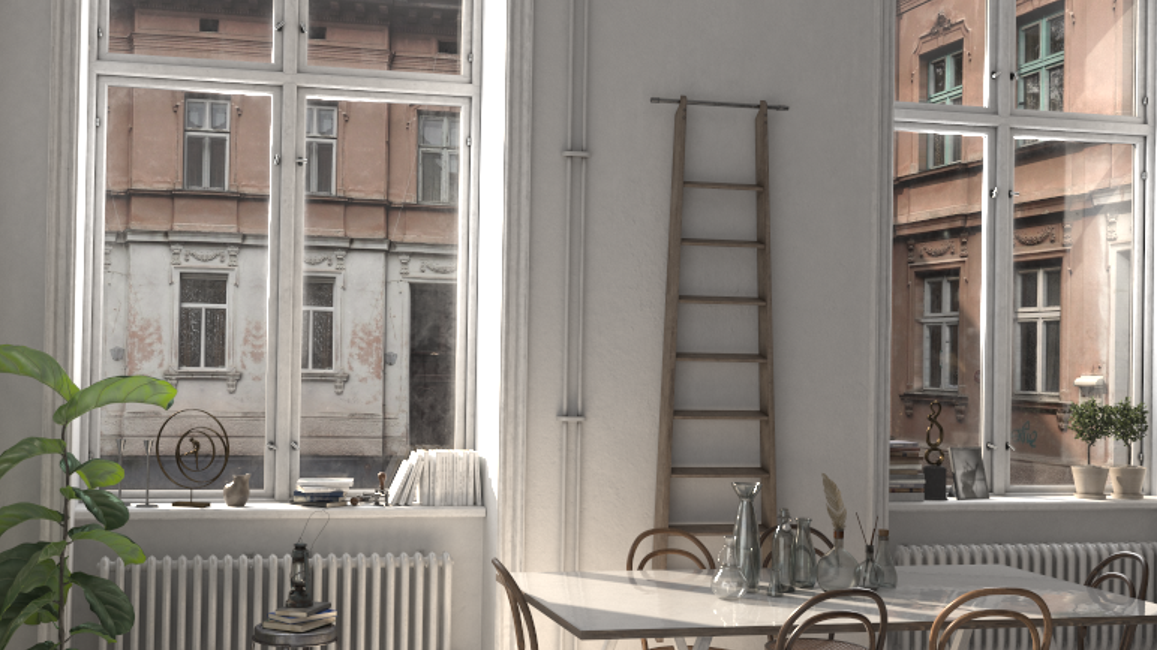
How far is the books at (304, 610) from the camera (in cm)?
537.5
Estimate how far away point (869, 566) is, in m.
4.883
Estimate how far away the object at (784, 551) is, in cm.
487.3
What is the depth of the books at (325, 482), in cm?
595.3
